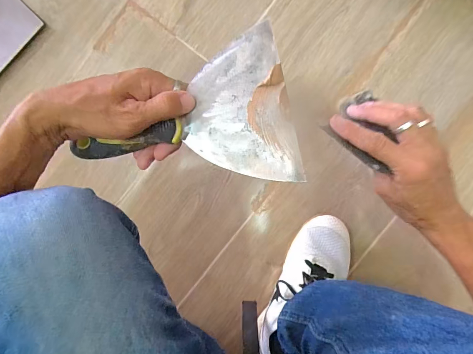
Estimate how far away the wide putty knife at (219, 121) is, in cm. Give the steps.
Edge pixels: (68, 144), (299, 144)
True span across the line of sight ≈ 20.6 cm
Apparent span = 299 - 68 = 231 px
Focal length ≈ 300 px
Depth = focal length × true span / apparent span = 300 × 20.6 / 231 = 26.8 cm
